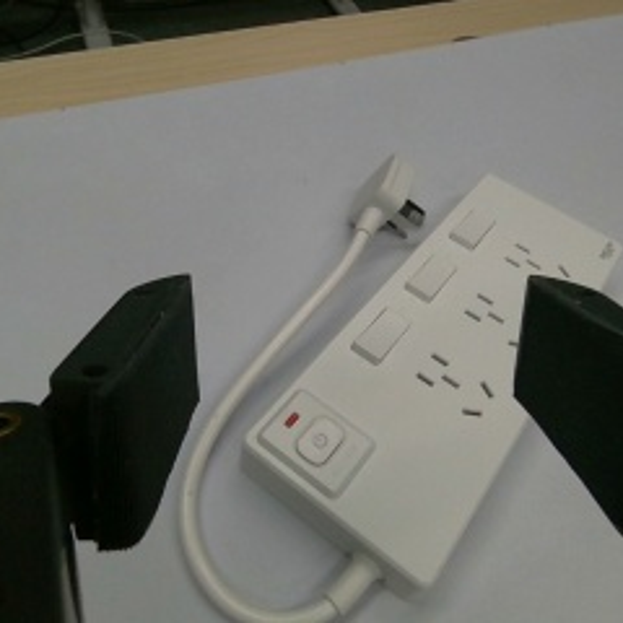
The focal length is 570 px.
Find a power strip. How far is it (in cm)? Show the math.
Pixel: (380, 442)
Edge pixels: (347, 325), (520, 425)
Apparent size = sqrt((520 - 347)^2 + (425 - 325)^2) = 200 px
True size ≈ 8.4 cm
Distance from the camera = focal length * true size / apparent size = 570 * 8.4 / 200 = 23.9 cm
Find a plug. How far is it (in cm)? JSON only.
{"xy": [385, 208], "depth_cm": 29.8}
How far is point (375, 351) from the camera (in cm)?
24.3
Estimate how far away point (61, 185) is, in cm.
31.6
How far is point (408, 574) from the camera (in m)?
0.196
